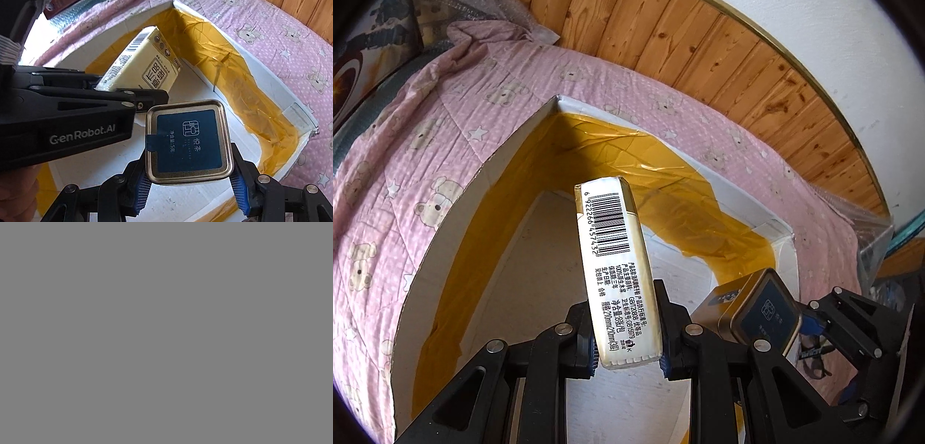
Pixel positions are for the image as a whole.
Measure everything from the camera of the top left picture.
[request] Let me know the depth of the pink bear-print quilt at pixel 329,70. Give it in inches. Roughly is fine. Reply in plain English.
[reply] Seen from the camera, the pink bear-print quilt at pixel 329,70 lies at a depth of 12 in.
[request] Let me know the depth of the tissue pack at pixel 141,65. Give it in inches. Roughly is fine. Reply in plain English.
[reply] Seen from the camera, the tissue pack at pixel 141,65 lies at a depth of 5 in.
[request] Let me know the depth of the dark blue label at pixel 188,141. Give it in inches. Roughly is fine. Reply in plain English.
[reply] Seen from the camera, the dark blue label at pixel 188,141 lies at a depth of 4 in.
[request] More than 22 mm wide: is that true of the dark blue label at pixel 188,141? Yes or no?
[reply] Yes.
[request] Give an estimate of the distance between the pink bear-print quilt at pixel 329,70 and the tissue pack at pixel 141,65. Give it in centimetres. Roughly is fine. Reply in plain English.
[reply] The direct distance between the pink bear-print quilt at pixel 329,70 and the tissue pack at pixel 141,65 works out to 40 cm.
